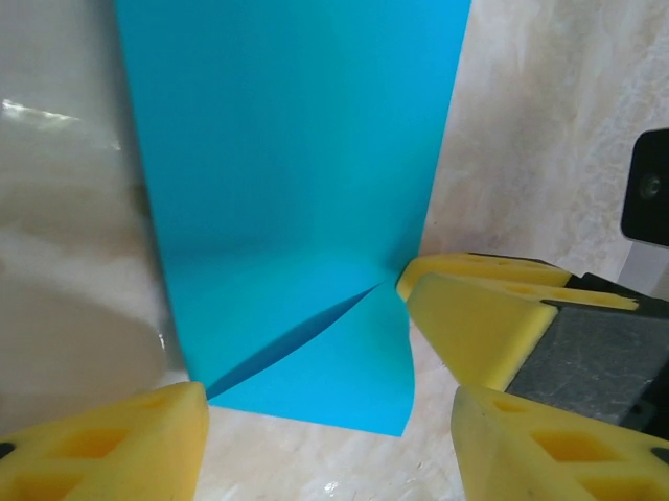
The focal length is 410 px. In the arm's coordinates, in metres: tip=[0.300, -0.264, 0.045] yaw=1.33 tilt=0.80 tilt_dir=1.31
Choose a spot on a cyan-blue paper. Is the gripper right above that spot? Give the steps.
Cyan-blue paper: pixel (291, 115)
Going straight down, the gripper lands at: (250, 342)
Error right in the image ~ 0.017 m
Error up in the image ~ 0.059 m
Image right, in the arm's axes = (cos(yaw), sin(yaw)) = (cos(1.33), sin(1.33)) = (0.238, 0.971)
Image up, in the arm's axes = (-sin(yaw), cos(yaw)) = (-0.971, 0.238)
Move = error right * image right + error up * image up = 0.017 * (0.238, 0.971) + 0.059 * (-0.971, 0.238) = (-0.053, 0.031) m
Goal = tip + move = (0.300, -0.264) + (-0.053, 0.031) = (0.247, -0.233) m
Distance to move = sqrt((-0.053)**2 + 0.031**2) = 0.061 m
Lined up (within 0.02 m)? 0.061 >= 0.02, so no
